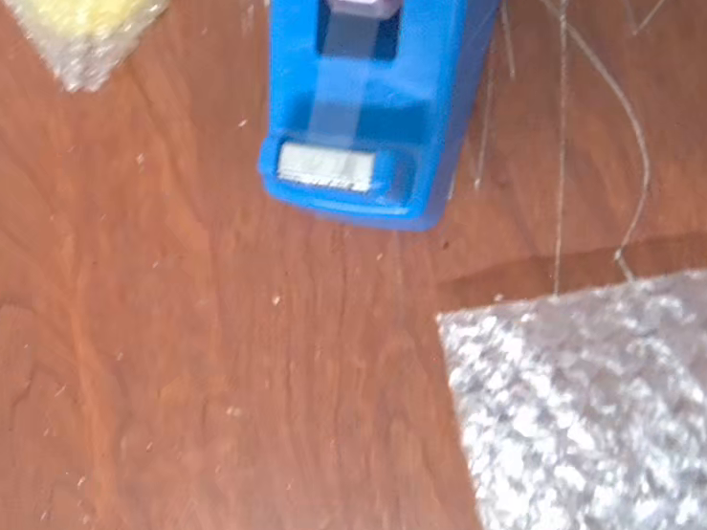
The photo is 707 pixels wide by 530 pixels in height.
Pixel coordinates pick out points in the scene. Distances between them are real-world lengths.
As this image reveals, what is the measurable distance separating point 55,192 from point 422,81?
15.0cm

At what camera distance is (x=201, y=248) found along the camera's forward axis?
223 millimetres

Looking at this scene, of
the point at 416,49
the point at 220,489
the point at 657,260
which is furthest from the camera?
the point at 220,489

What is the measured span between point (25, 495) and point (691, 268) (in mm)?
241

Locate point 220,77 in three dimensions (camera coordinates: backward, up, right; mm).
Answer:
(-220, 61, -48)

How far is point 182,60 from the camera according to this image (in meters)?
0.22

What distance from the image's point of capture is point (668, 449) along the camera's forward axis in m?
0.19

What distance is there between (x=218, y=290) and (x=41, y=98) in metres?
0.11

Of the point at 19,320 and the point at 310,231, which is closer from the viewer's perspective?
the point at 310,231

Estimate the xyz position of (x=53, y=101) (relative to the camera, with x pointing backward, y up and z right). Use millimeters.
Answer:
(-238, 62, -121)

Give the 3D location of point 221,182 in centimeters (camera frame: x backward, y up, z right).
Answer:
(-22.1, 2.7, -4.8)

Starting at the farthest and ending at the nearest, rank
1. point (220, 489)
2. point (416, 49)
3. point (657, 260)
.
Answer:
point (220, 489) → point (657, 260) → point (416, 49)

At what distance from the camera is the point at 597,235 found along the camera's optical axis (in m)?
0.20

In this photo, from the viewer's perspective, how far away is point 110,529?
23.3cm

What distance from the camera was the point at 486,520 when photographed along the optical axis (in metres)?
0.20

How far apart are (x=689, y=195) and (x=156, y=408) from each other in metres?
0.17

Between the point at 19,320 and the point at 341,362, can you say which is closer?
the point at 341,362

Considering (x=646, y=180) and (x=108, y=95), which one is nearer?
(x=646, y=180)

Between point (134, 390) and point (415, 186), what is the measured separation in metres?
0.13

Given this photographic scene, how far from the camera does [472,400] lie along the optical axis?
203 millimetres

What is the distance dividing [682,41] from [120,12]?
6.49 inches

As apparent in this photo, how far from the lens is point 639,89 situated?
194 millimetres

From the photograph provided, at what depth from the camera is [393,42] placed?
6.98 inches
